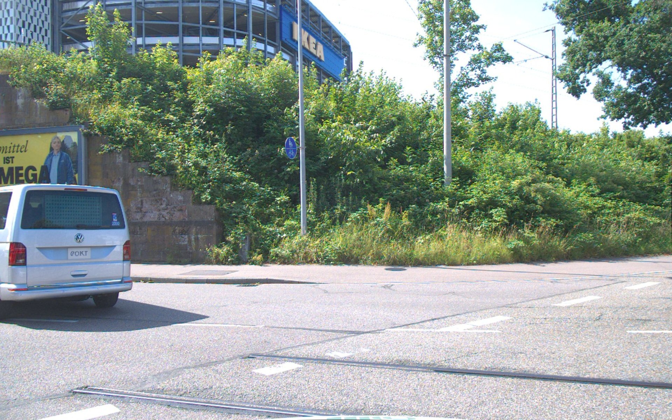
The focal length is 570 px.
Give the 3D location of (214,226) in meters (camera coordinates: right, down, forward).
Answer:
(-3.83, 0.58, 17.09)

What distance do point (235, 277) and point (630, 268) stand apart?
1044 centimetres

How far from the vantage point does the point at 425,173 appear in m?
20.7

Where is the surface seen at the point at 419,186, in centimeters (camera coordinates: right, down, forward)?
(265, -66, 1913)

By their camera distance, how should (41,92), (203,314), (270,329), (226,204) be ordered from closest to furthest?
(270,329)
(203,314)
(226,204)
(41,92)

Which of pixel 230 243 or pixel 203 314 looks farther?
pixel 230 243

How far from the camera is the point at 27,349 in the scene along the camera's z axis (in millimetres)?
6721

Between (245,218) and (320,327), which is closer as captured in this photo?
(320,327)

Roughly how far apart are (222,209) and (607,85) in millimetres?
31844

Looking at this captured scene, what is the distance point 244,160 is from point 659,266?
13056 mm

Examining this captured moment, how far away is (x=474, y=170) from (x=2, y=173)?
53.3 feet

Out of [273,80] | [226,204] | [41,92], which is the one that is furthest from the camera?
[273,80]

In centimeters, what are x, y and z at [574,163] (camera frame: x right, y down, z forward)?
(1095, -192, 2662)

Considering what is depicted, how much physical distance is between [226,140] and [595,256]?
13308 mm

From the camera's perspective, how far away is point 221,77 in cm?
2018

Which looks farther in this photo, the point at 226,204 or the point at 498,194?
the point at 498,194

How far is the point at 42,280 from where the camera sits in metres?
7.76

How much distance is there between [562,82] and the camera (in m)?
37.5

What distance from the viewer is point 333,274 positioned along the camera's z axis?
46.7ft

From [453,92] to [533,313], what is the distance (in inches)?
811

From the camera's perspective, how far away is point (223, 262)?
642 inches

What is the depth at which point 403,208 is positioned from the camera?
724 inches

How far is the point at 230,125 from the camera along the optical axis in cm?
1972
